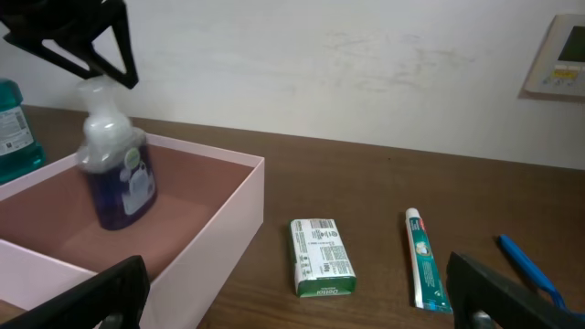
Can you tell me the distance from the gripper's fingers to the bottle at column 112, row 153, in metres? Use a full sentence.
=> The separation between the fingertips and the bottle at column 112, row 153 measures 0.276 m.
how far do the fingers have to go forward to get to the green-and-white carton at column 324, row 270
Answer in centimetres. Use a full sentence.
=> The axial distance from the jaws to the green-and-white carton at column 324, row 270 is 14.2 cm.
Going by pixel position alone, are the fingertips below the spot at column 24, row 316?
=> No.
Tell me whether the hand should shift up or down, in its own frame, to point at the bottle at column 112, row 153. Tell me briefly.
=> The gripper should go down.
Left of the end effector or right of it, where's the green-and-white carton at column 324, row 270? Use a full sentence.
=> Aligning the TCP with the green-and-white carton at column 324, row 270 requires a shift to the right.
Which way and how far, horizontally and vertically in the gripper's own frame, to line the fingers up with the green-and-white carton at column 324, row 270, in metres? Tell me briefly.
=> Shift 0.031 m to the right and 0.138 m down.
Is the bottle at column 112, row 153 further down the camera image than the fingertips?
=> No.
